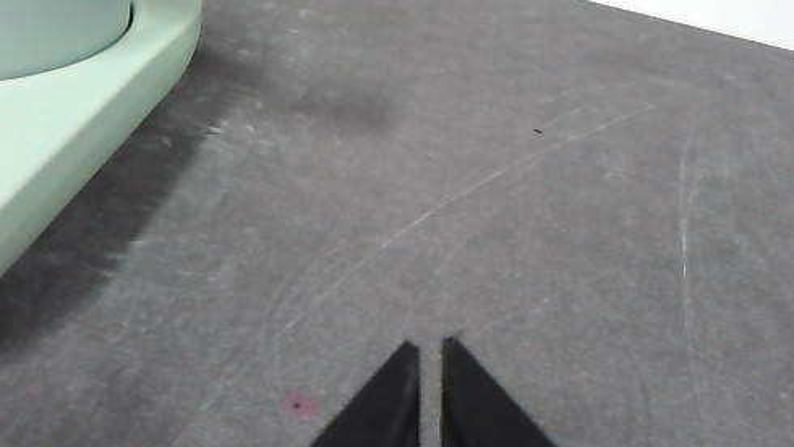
the small mint-green steamer at <42, 42> along-axis offset from the jaw tips	0.170 meters
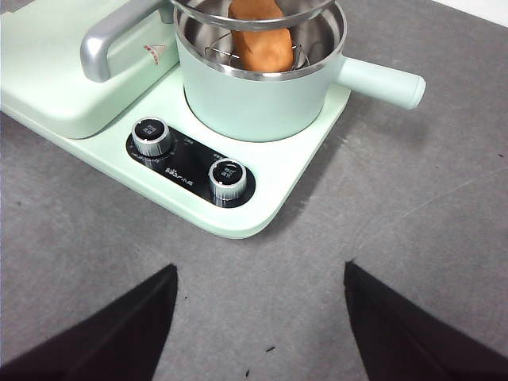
the orange-brown rough potato at <265, 51> along-axis offset from the jaw tips	0.244 meters
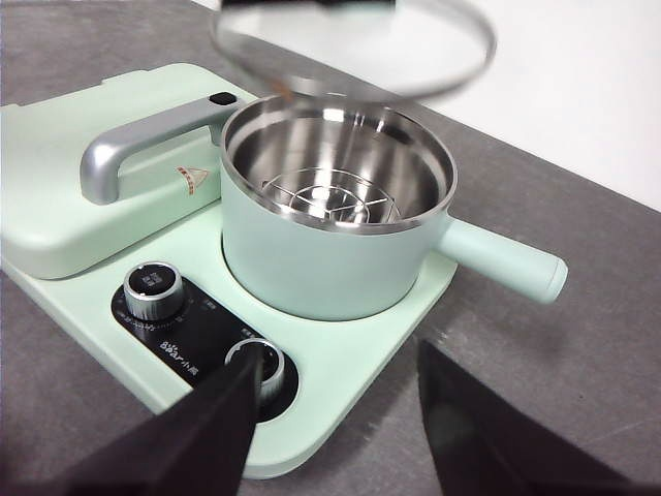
the small mint-green steamer at <338, 190> along-axis offset from the jaw tips	0.251 meters
